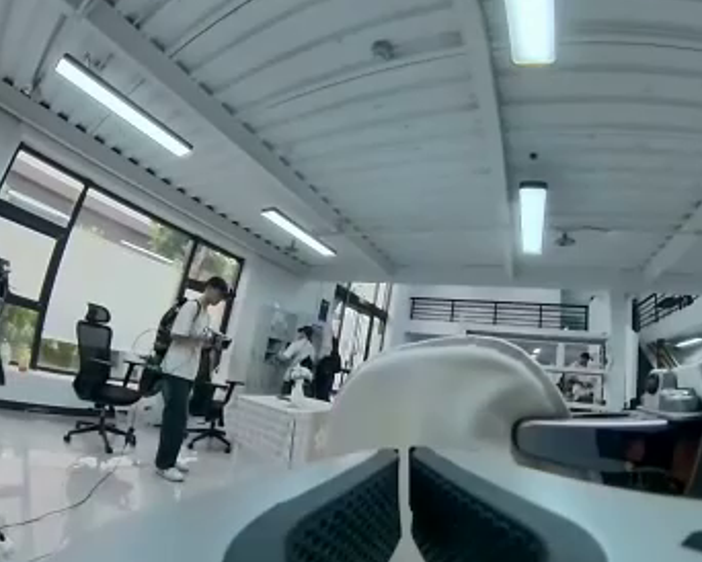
> In the actual world, the spot at pixel (674, 154) is how far from the cushion at (440, 386)?
Measured point to point, the spot at pixel (674, 154) and the cushion at (440, 386) are 257 centimetres apart.
> Need depth of the spot at pixel (259, 97) from the camera.
The spot at pixel (259, 97) sits 197 centimetres from the camera.
> Judge whether the cushion at (440, 386) lies more than 40 centimetres away from the camera. Reply YES or NO.
NO
